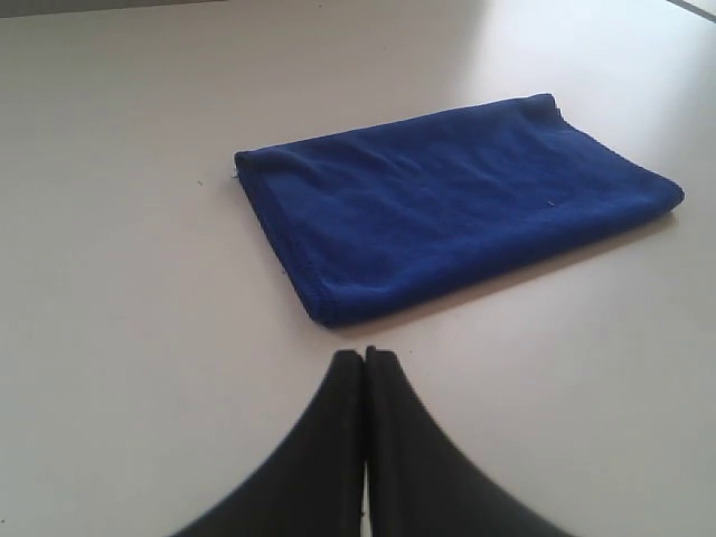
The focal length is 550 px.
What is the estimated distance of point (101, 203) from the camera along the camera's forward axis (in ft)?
1.167

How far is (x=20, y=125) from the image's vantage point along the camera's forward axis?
16.32 inches

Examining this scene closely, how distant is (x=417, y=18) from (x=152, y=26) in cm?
29.8

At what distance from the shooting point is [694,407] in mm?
278

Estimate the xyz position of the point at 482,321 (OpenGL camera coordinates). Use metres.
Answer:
(0.071, -0.044, -0.309)

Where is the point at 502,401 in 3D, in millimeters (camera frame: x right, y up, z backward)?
(72, -77, -270)

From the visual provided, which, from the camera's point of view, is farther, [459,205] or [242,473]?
[459,205]

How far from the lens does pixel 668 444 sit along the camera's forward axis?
0.855ft

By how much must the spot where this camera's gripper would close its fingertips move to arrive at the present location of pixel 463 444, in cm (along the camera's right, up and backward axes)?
(4.7, -5.9, -13.0)

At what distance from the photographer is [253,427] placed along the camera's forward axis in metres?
0.246

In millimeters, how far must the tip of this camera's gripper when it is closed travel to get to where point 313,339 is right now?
171

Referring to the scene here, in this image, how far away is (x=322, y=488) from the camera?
0.069 metres

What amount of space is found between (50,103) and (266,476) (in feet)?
1.510

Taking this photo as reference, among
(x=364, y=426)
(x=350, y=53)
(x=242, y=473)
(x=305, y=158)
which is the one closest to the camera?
(x=364, y=426)

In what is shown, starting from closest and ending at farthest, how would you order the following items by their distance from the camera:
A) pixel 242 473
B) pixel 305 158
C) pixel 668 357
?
1. pixel 242 473
2. pixel 668 357
3. pixel 305 158

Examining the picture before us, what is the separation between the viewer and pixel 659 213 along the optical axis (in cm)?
39.2

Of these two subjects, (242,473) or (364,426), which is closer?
(364,426)

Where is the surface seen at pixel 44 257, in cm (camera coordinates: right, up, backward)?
(-17.6, -0.8, -31.4)

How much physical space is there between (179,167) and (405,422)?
346mm

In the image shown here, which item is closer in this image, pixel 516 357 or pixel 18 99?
pixel 516 357

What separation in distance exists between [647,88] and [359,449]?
1.909 ft

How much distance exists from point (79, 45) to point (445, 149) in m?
0.366

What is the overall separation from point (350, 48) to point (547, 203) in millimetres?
295

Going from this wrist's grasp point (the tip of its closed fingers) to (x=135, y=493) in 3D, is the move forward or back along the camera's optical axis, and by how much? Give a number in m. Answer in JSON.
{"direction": "forward", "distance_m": 0.100}

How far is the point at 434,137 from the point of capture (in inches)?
16.90

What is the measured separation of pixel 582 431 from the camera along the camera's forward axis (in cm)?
26.1

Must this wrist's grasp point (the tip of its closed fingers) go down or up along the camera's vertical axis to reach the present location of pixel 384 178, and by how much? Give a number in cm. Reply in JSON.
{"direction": "up", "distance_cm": 7.8}
